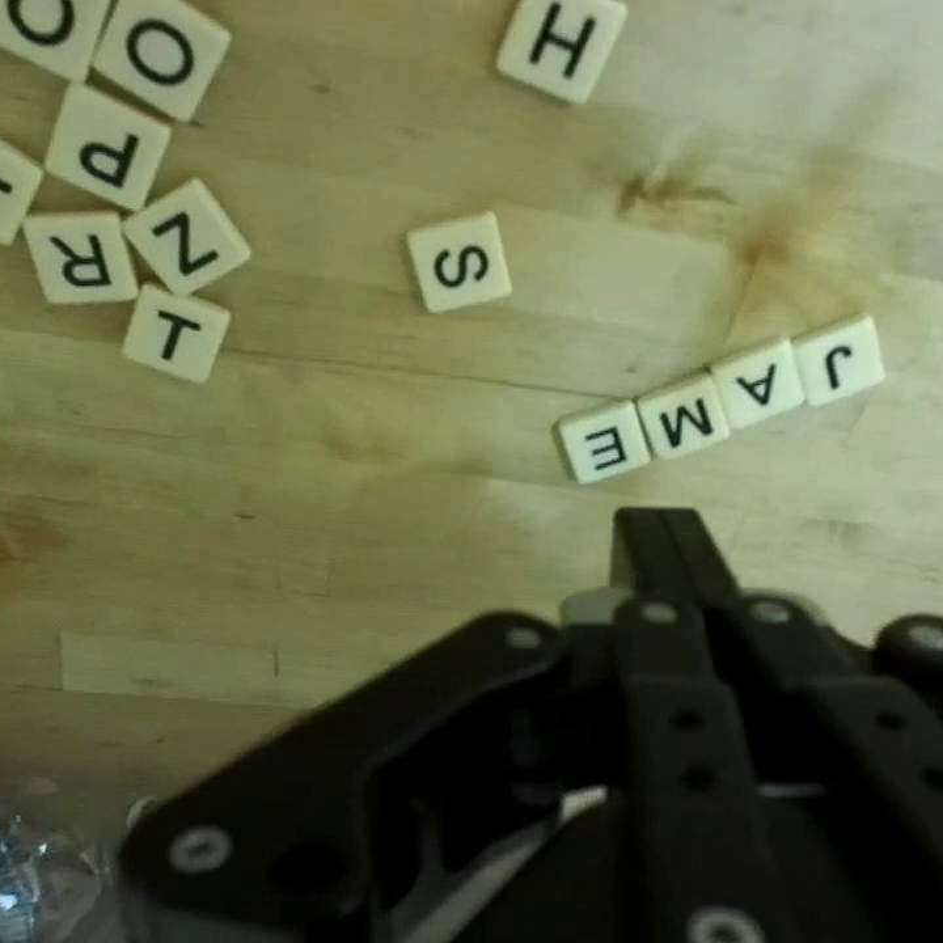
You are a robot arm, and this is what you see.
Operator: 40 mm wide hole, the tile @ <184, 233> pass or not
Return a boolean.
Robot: true
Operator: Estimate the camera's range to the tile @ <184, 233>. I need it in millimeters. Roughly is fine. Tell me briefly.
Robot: The tile @ <184, 233> has a depth from the camera of 191 mm.
